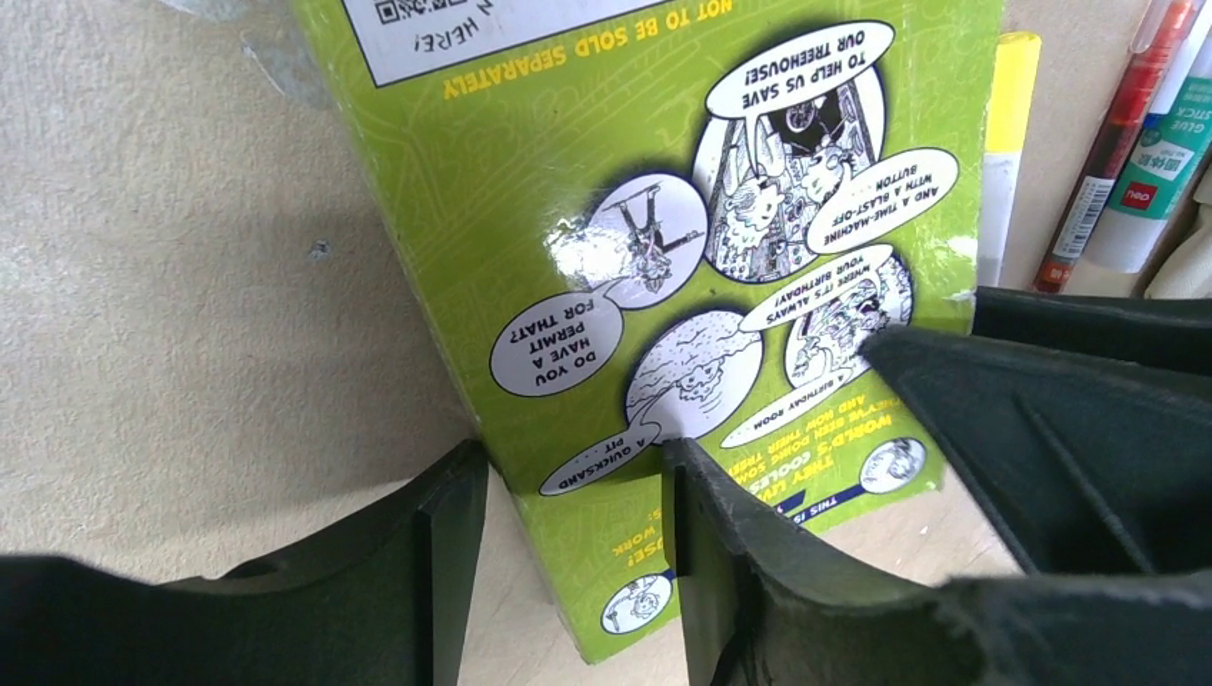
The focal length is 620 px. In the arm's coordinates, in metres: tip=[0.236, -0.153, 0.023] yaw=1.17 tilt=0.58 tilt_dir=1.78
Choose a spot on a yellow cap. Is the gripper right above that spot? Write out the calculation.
Yellow cap: at (1016, 65)
Where the gripper would land: (583, 452)
Offset right in the image ≈ 0.130 m
Offset up in the image ≈ 0.082 m
Image right, in the arm's axes = (cos(yaw), sin(yaw)) = (cos(1.17), sin(1.17)) = (0.390, 0.921)
Image up, in the arm's axes = (-sin(yaw), cos(yaw)) = (-0.921, 0.390)
Move = offset right × image right + offset up × image up = 0.130 × (0.390, 0.921) + 0.082 × (-0.921, 0.390) = (-0.025, 0.152) m
New position = tip + move = (0.236, -0.153) + (-0.025, 0.152) = (0.211, -0.001) m
Length of the move = √((-0.025)² + 0.152²) = 0.154 m
Lined up (within 0.02 m)? 0.154 ≥ 0.02, so no
